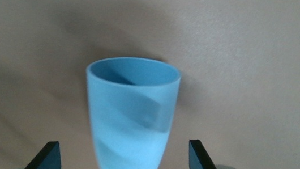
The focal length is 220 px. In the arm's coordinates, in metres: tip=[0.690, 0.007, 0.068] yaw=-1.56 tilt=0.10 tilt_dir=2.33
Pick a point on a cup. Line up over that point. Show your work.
Cup: pixel (133, 121)
Going straight down, the gripper lands at: (125, 144)
Gap right in the image ≈ 0.007 m
Gap up in the image ≈ 0.022 m
Image right, in the arm's axes = (cos(yaw), sin(yaw)) = (cos(-1.56), sin(-1.56)) = (0.011, -1.000)
Image up, in the arm's axes = (-sin(yaw), cos(yaw)) = (1.000, 0.011)
Move = gap right · image right + gap up · image up = 0.007 · (0.011, -1.000) + 0.022 · (1.000, 0.011) = (0.022, -0.007) m
New position = tip + move = (0.690, 0.007) + (0.022, -0.007) = (0.712, 0.000) m
Distance to move = √(0.022² + (-0.007)²) = 0.023 m
Already lined up (within 0.02 m)? 0.023 ≥ 0.02, so no
